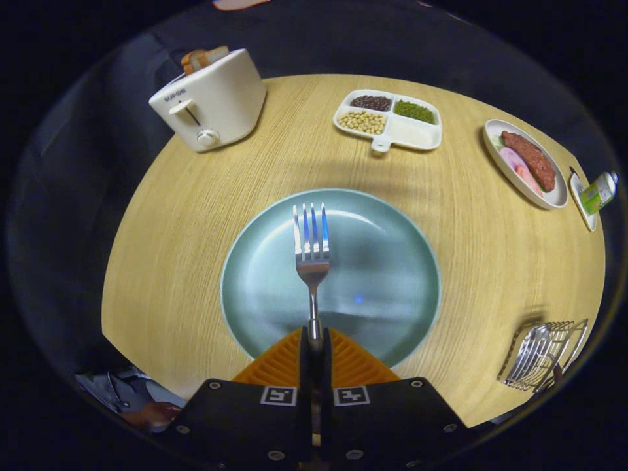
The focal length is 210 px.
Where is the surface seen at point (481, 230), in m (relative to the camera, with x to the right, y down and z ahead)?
(0.198, -0.009, 0.199)

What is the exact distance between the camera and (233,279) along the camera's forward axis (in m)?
0.197

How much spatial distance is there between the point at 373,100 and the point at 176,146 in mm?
392

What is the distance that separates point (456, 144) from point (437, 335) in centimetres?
30.8

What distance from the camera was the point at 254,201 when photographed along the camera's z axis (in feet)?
0.832

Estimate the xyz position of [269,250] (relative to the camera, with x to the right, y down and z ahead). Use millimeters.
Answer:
(-45, 18, 215)

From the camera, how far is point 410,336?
0.157 m

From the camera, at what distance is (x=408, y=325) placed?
0.166 m

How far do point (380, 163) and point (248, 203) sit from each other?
0.575ft

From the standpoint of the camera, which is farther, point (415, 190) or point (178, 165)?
point (178, 165)

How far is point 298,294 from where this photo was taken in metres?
0.200

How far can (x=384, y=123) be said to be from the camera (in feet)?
0.865

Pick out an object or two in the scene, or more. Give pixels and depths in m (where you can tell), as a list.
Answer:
- round pale green plate (390, 288): 0.186 m
- wire cutlery holder (543, 356)
- white toaster (213, 101): 0.205 m
- silver fork (311, 252)
- small green bottle (599, 191)

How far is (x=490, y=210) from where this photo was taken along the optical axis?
20.4cm

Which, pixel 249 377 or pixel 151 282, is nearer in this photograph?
pixel 249 377

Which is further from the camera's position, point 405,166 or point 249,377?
point 405,166

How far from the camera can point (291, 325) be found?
18.9 centimetres

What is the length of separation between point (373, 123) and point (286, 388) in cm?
33.9
